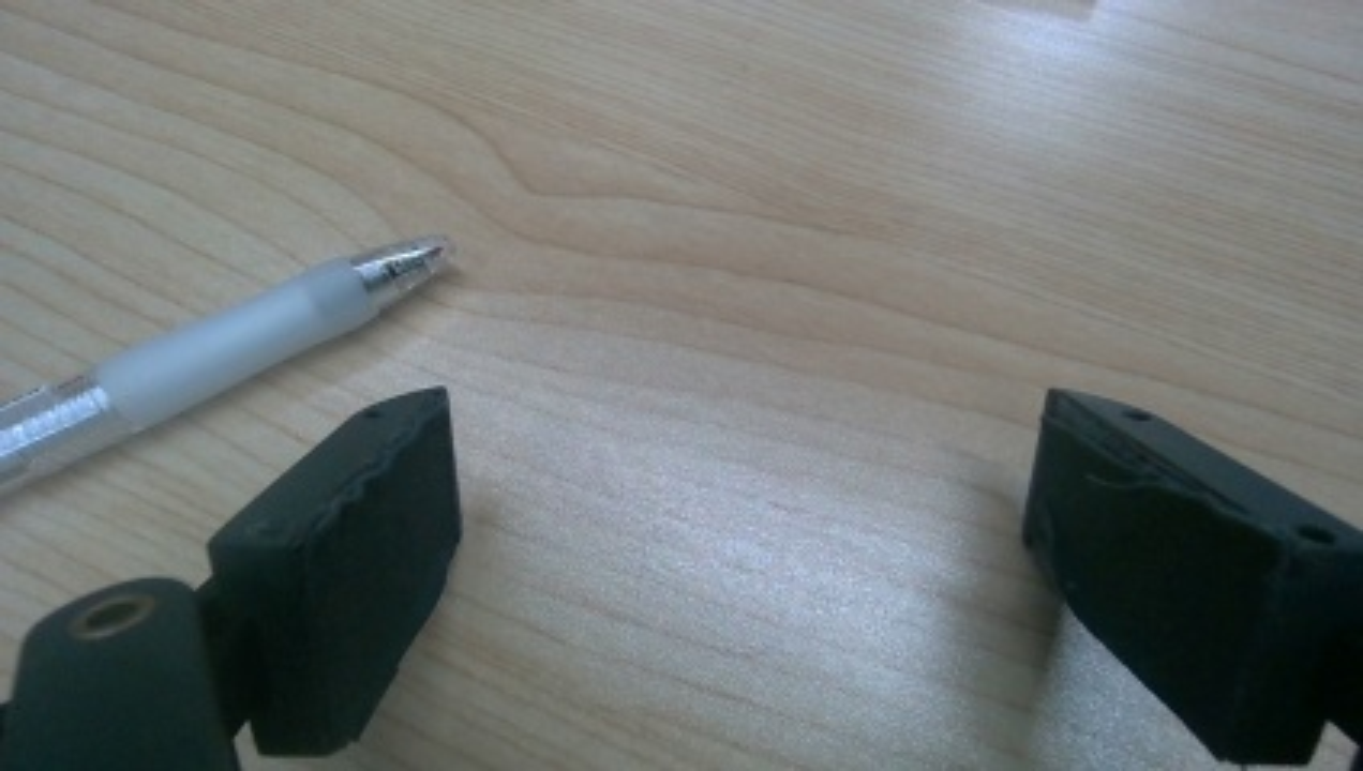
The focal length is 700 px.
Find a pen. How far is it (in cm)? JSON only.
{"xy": [226, 361], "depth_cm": 10.7}
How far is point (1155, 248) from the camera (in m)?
0.13
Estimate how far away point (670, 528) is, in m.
0.10
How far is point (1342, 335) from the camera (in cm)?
11.7
